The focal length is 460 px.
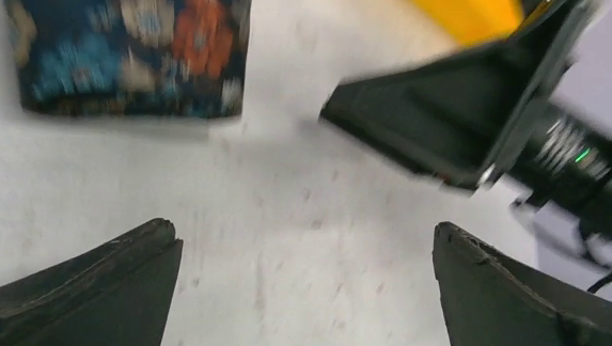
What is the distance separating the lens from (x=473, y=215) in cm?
55.7

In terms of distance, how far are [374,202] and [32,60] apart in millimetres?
288

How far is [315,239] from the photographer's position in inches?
13.70

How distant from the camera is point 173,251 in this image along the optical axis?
0.144m

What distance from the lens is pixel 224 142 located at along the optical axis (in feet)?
0.977

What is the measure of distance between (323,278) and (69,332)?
273 mm

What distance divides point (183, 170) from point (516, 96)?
18.5 cm

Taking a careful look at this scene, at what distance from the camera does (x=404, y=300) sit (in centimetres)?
42.4

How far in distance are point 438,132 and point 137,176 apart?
0.160m

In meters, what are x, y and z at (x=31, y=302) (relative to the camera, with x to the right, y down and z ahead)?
(-0.048, 0.023, 0.081)

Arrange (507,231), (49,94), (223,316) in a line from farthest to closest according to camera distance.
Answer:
(507,231), (223,316), (49,94)

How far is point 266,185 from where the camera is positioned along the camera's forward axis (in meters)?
0.320

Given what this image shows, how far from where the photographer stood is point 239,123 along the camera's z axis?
0.309 metres

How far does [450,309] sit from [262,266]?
196 mm

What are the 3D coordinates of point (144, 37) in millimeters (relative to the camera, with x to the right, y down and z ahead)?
(-71, -59, 205)

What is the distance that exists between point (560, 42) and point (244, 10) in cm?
15.8

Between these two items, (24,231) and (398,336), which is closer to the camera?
(24,231)

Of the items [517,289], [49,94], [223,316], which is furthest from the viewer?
[223,316]

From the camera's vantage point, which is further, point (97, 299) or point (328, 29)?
point (328, 29)

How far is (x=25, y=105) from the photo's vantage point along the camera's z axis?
0.677 feet

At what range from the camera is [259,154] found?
0.318 metres

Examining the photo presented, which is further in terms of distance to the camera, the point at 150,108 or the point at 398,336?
the point at 398,336

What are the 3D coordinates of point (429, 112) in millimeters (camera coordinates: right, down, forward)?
(61, -30, 226)
